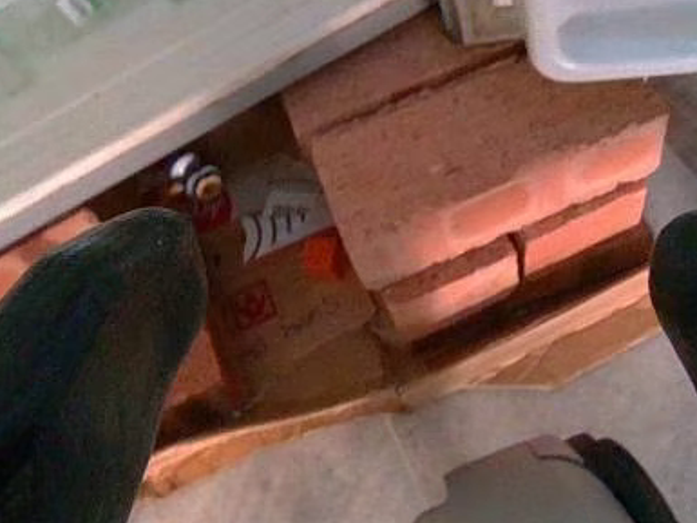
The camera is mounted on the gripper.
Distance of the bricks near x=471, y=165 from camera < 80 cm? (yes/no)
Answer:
Yes.
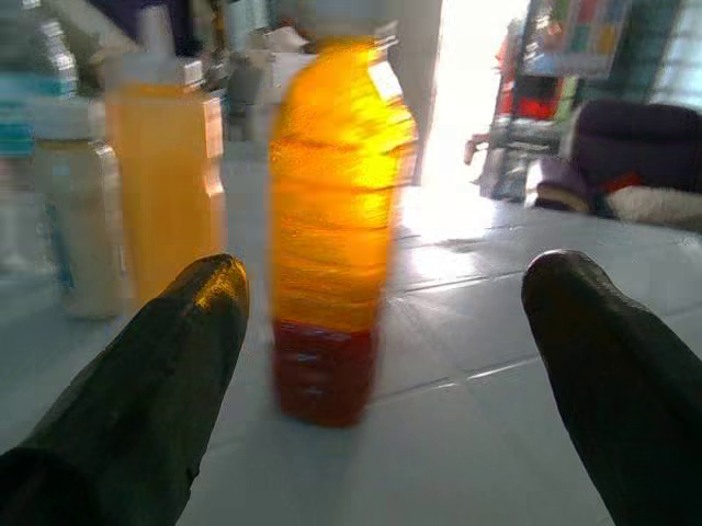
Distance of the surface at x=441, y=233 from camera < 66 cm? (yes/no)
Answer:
Yes.
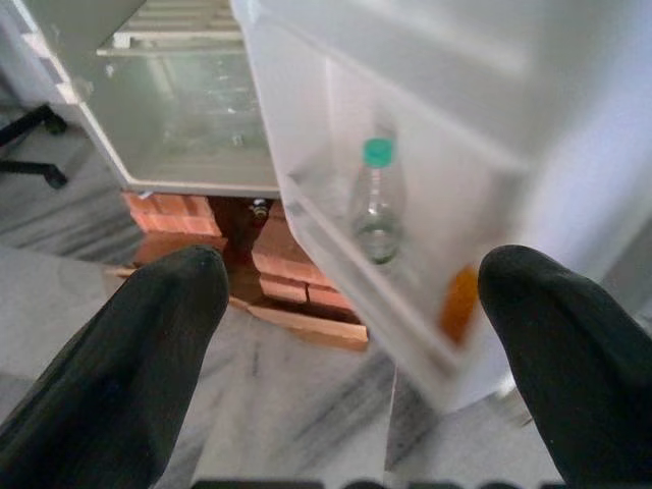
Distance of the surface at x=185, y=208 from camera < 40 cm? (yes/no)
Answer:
No.
